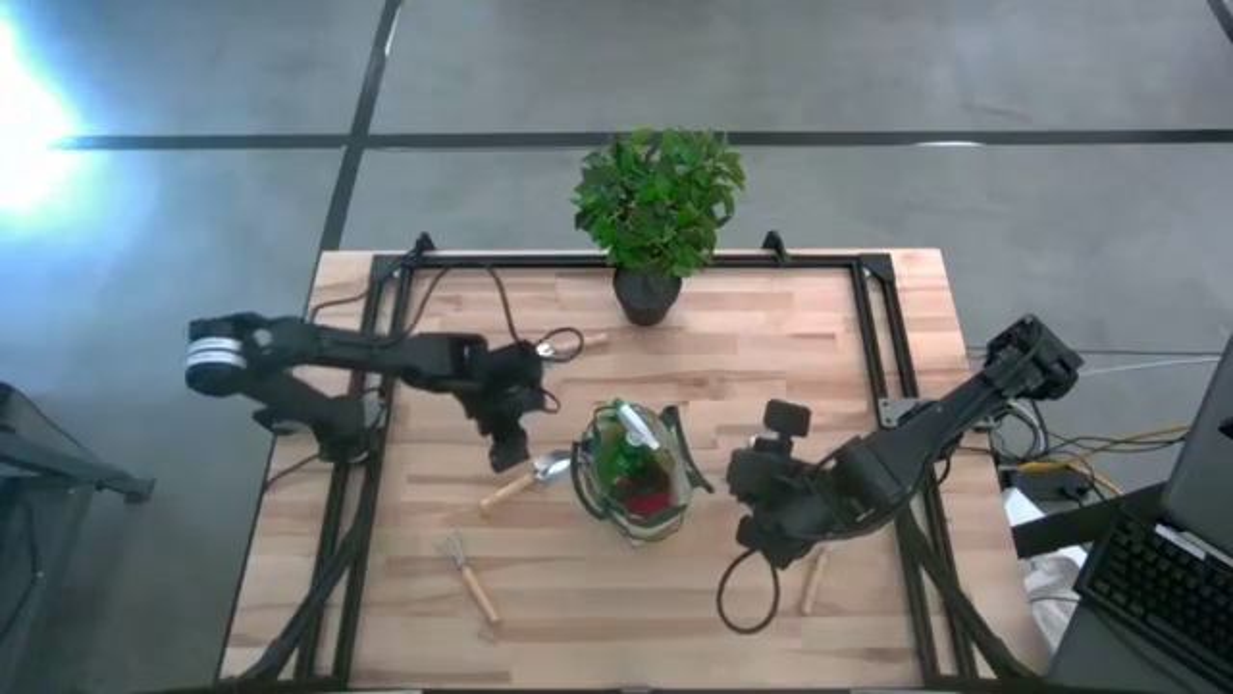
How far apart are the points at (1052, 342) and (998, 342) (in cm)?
5.6
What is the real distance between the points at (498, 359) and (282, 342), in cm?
26.0
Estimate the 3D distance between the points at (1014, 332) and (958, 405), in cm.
11.8
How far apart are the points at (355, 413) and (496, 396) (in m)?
0.221
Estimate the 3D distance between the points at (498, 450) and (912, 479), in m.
0.538
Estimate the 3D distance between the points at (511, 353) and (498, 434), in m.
0.159
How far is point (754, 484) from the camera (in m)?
0.717
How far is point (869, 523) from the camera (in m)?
0.617
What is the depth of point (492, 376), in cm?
84.3
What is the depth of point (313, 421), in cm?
85.8
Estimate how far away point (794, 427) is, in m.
0.769
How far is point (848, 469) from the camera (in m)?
0.621
